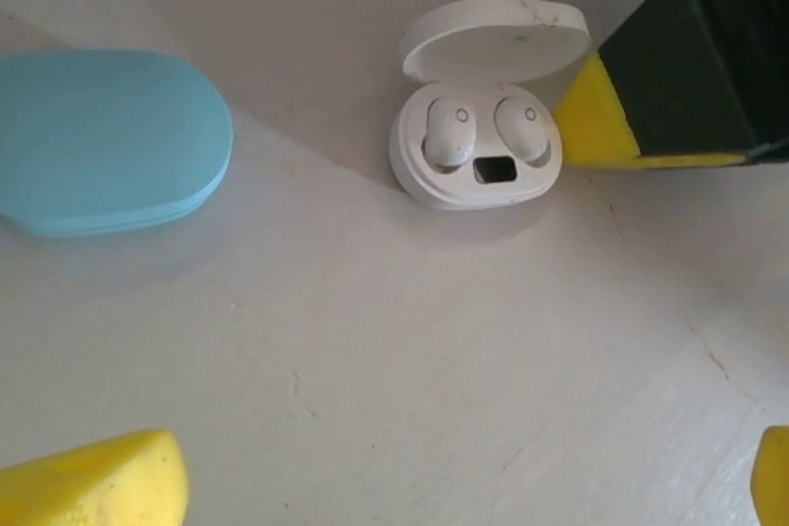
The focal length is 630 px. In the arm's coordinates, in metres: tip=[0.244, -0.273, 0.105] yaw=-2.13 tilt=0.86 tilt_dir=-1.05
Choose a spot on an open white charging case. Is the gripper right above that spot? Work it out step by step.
Open white charging case: pixel (411, 158)
Where the gripper would land: (310, 440)
Gap right in the picture: about 0.022 m
Gap up in the picture: about 0.081 m
Picture right, in the arm's axes = (cos(yaw), sin(yaw)) = (cos(-2.13), sin(-2.13)) = (-0.531, -0.848)
Picture up, in the arm's axes = (-sin(yaw), cos(yaw)) = (0.848, -0.531)
Move = gap right * picture right + gap up * picture up = 0.022 * (-0.531, -0.848) + 0.081 * (0.848, -0.531) = (0.057, -0.062) m
Target = tip + move = (0.244, -0.273) + (0.057, -0.062) = (0.301, -0.335) m
Length of the move = sqrt(0.057^2 + (-0.062)^2) = 0.084 m
Lined up (within 0.02 m)? 0.084 >= 0.02, so no
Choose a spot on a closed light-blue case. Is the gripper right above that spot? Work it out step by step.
Closed light-blue case: pixel (89, 140)
Where the gripper would land: (310, 440)
Gap right in the picture: about -0.061 m
Gap up in the picture: about 0.065 m
Picture right, in the arm's axes = (cos(yaw), sin(yaw)) = (cos(-2.13), sin(-2.13)) = (-0.531, -0.848)
Picture up, in the arm's axes = (-sin(yaw), cos(yaw)) = (0.848, -0.531)
Move = gap right * picture right + gap up * picture up = -0.061 * (-0.531, -0.848) + 0.065 * (0.848, -0.531) = (0.088, 0.017) m
Target = tip + move = (0.244, -0.273) + (0.088, 0.017) = (0.332, -0.256) m
Length of the move = sqrt(0.088^2 + 0.017^2) = 0.090 m
Lined up (within 0.02 m)? 0.090 >= 0.02, so no
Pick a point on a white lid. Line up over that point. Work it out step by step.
White lid: pixel (489, 37)
Where the gripper would land: (310, 440)
Gap right in the picture: about 0.032 m
Gap up in the picture: about 0.107 m
Picture right, in the arm's axes = (cos(yaw), sin(yaw)) = (cos(-2.13), sin(-2.13)) = (-0.531, -0.848)
Picture up, in the arm's axes = (-sin(yaw), cos(yaw)) = (0.848, -0.531)
Move = gap right * picture right + gap up * picture up = 0.032 * (-0.531, -0.848) + 0.107 * (0.848, -0.531) = (0.074, -0.084) m
Target = tip + move = (0.244, -0.273) + (0.074, -0.084) = (0.318, -0.357) m
Length of the move = sqrt(0.074^2 + (-0.084)^2) = 0.112 m
Lined up before the move (within 0.02 m)? 0.112 >= 0.02, so no
